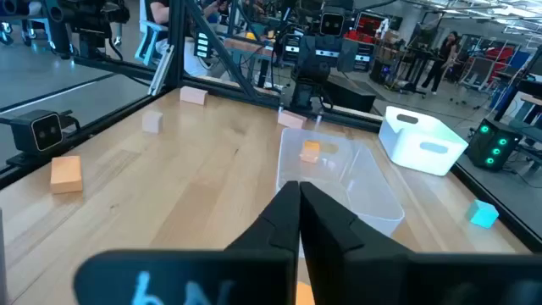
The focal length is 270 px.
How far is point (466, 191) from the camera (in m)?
0.560
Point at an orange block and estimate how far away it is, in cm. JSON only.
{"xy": [66, 178], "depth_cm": 32.3}
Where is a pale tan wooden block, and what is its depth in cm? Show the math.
Position in the image: (192, 96)
Endpoints: (180, 93), (205, 97)
Apparent size = √((205 − 180)² + (97 − 93)²) = 25 px
True size ≈ 6.1 cm
Depth = focal length × true size ÷ apparent size = 270 × 6.1 ÷ 25 = 65.9 cm
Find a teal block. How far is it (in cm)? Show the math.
Position in the image: (483, 214)
Endpoints: (477, 223), (488, 203)
Apparent size = √((488 − 477)² + (223 − 203)²) = 23 px
True size ≈ 3.9 cm
Depth = focal length × true size ÷ apparent size = 270 × 3.9 ÷ 23 = 45.8 cm
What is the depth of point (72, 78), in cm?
277.1
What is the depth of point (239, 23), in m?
2.045
